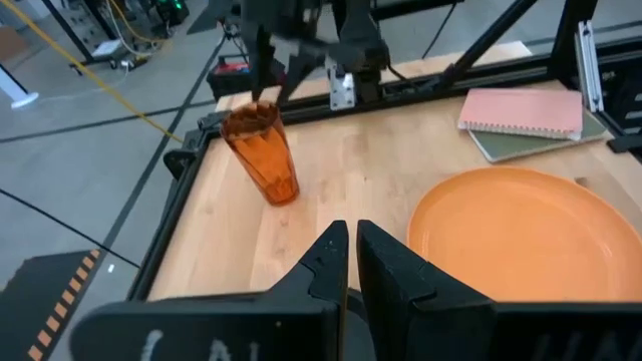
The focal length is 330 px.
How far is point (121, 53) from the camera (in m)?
4.486
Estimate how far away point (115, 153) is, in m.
2.651
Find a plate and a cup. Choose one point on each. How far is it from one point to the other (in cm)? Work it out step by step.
Plate: pixel (514, 229), depth ≈ 44.2 cm
Cup: pixel (253, 133), depth ≈ 49.0 cm
Offset in the image plane ≈ 39.1 cm
Depth offset = 49.0 - 44.2 = 4.8 cm
Straight-line distance = sqrt(offset in the image plane^2 + depth offset^2) = sqrt(39.1^2 + 4.8^2) = 39.4 cm
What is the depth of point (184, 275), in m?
0.504
